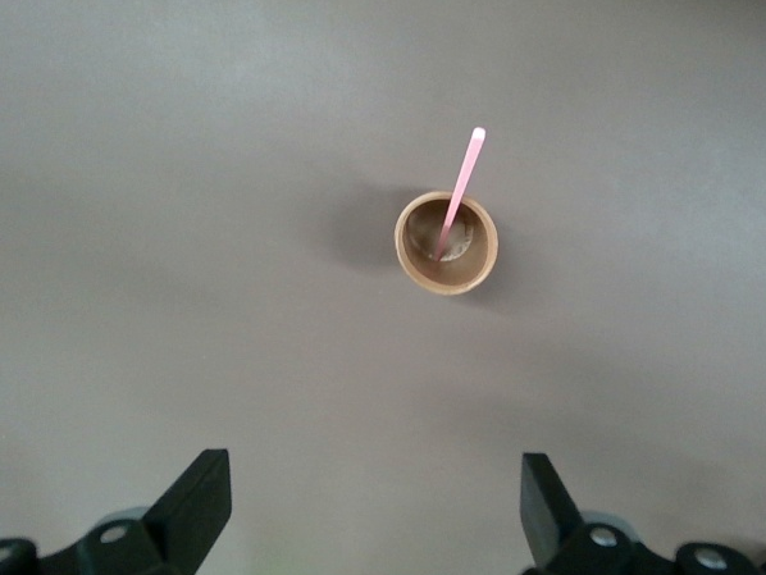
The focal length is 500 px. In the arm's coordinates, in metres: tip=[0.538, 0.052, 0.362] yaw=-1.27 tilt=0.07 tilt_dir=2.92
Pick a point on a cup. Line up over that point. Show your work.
Cup: at (428, 274)
Spot straight below the gripper: (411, 278)
Gap right in the image ≈ 0.017 m
Gap up in the image ≈ 0.019 m
Image right, in the arm's axes = (cos(yaw), sin(yaw)) = (cos(-1.27), sin(-1.27)) = (0.296, -0.955)
Image up, in the arm's axes = (-sin(yaw), cos(yaw)) = (0.955, 0.296)
Move = gap right * image right + gap up * image up = 0.017 * (0.296, -0.955) + 0.019 * (0.955, 0.296) = (0.023, -0.011) m
New position = tip + move = (0.538, 0.052) + (0.023, -0.011) = (0.561, 0.041) m
Distance to move = sqrt(0.023^2 + (-0.011)^2) = 0.025 m
Lined up to begin with (within 0.02 m)? 0.025 >= 0.02, so no
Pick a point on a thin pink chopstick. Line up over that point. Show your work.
Thin pink chopstick: at (479, 133)
Spot straight below the gripper: (411, 278)
Gap right in the image ≈ 0.048 m
Gap up in the image ≈ 0.123 m
Image right, in the arm's axes = (cos(yaw), sin(yaw)) = (cos(-1.27), sin(-1.27)) = (0.296, -0.955)
Image up, in the arm's axes = (-sin(yaw), cos(yaw)) = (0.955, 0.296)
Move = gap right * image right + gap up * image up = 0.048 * (0.296, -0.955) + 0.123 * (0.955, 0.296) = (0.132, -0.009) m
New position = tip + move = (0.538, 0.052) + (0.132, -0.009) = (0.670, 0.043) m
Distance to move = sqrt(0.132^2 + (-0.009)^2) = 0.132 m
Lined up to begin with (within 0.02 m)? 0.132 >= 0.02, so no
